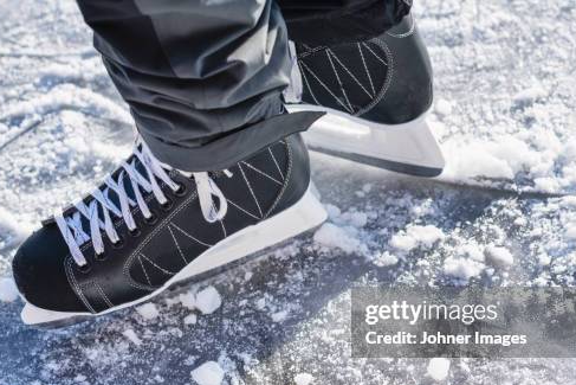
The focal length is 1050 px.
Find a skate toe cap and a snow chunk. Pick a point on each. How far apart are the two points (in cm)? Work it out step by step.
Skate toe cap: at (45, 271), depth ≈ 93.0 cm
Snow chunk: at (416, 237), depth ≈ 98.0 cm
Difference across the image ≈ 33.7 cm
Depth difference = 98.0 - 93.0 = 5.0 cm
Straight-line distance = √(difference across the image² + depth difference²) = √(33.7² + 5.0²) = 34.1 cm
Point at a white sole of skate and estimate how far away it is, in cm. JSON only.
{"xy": [217, 254], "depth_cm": 96.7}
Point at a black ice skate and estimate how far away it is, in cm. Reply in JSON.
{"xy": [162, 231], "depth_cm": 92.7}
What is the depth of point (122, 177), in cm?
93.9
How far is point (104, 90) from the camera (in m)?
1.141
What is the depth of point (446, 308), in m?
0.940
